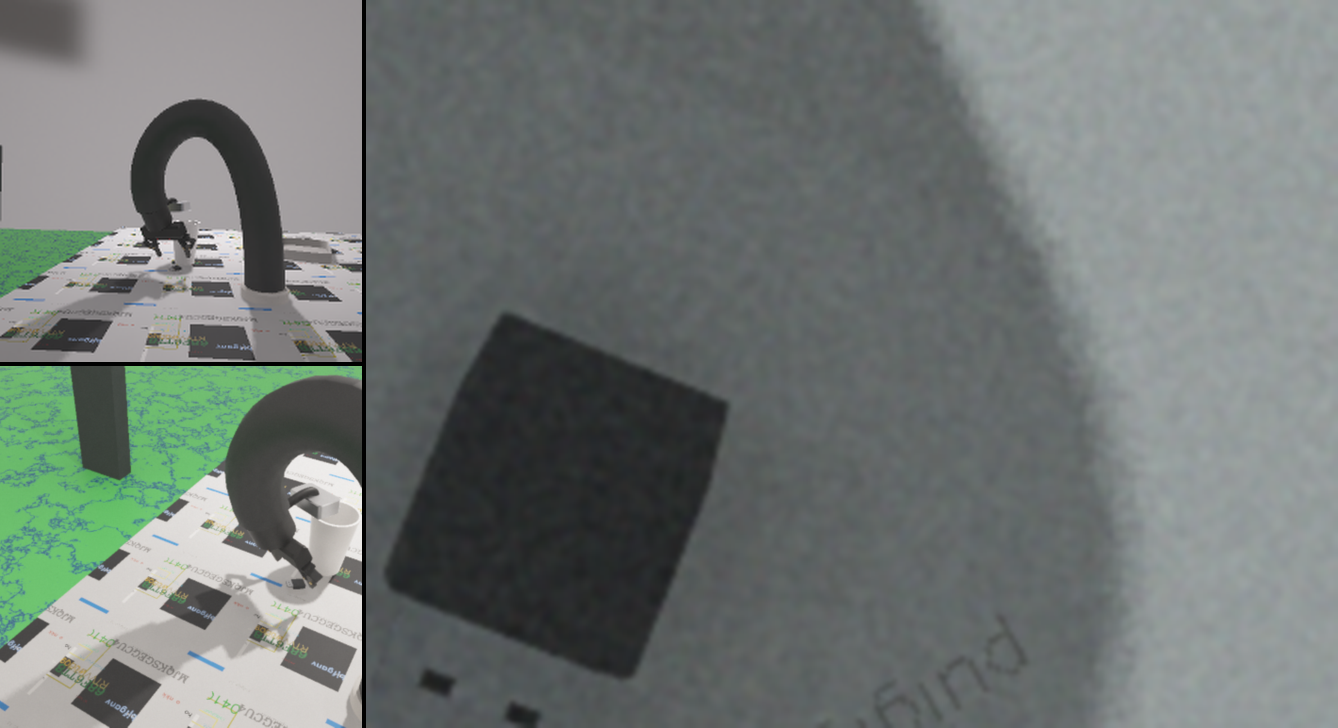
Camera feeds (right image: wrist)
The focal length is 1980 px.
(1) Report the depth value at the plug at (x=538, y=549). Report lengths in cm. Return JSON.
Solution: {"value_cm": 13.1}
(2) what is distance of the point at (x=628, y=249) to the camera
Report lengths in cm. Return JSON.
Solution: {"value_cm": 13.9}
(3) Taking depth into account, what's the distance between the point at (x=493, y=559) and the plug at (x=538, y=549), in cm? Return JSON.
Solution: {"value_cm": 0.3}
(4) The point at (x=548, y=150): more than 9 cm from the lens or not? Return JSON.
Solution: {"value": true}
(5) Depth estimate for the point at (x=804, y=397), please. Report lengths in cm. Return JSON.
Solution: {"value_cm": 14.2}
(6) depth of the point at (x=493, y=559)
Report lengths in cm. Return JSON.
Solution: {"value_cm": 13.0}
